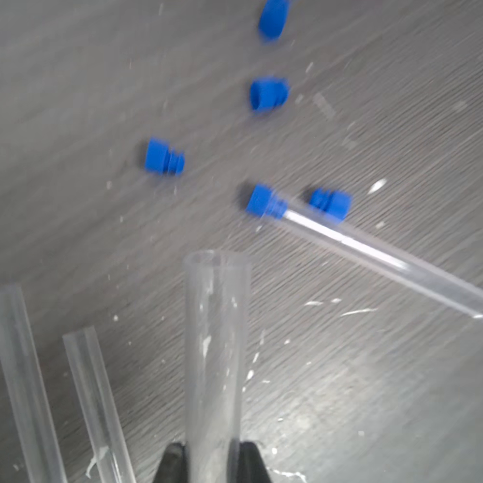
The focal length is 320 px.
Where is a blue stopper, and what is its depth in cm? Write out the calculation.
Pixel: (269, 91)
Edge pixels: (249, 95), (287, 95)
Span in the image = 287 − 249 = 38 px
Actual span ≈ 2.2 cm
Depth = focal length × actual span ÷ span in the image = 320 × 2.2 ÷ 38 = 18.5 cm
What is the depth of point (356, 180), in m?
0.20
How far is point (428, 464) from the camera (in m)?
0.18
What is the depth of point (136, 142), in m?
0.18
